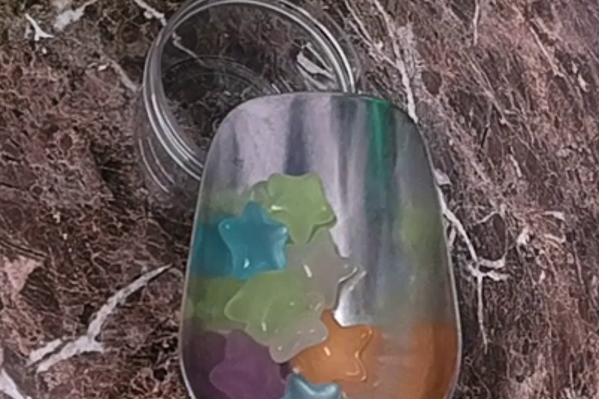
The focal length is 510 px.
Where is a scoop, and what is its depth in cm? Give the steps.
Location: (323, 356)
Edges: (181, 343), (459, 343)
Apparent size = 459 - 181 = 278 px
Real size ≈ 5.8 cm
Distance = focal length * real size / apparent size = 510 * 5.8 / 278 = 10.6 cm
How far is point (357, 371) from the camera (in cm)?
10.0
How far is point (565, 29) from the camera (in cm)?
37.1
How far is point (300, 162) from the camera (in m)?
0.124
